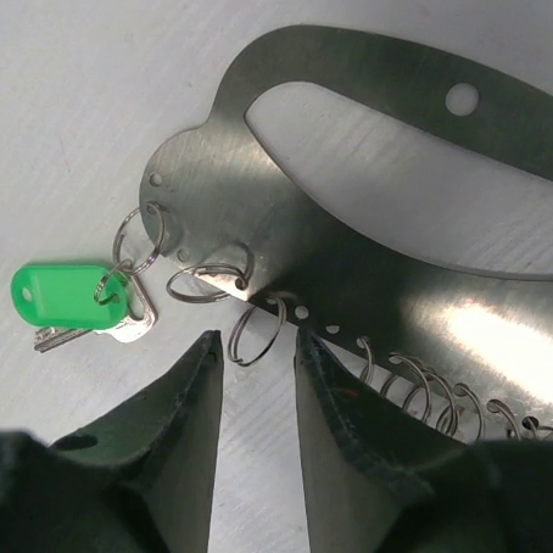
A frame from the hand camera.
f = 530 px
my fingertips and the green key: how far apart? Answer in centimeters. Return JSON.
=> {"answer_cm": 7.7}
